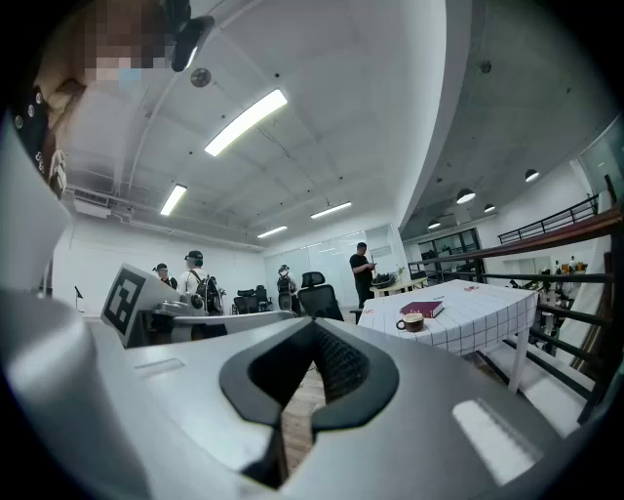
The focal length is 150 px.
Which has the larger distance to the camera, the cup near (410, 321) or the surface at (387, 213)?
the surface at (387, 213)
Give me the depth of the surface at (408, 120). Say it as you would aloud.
one hundred thirty-three centimetres
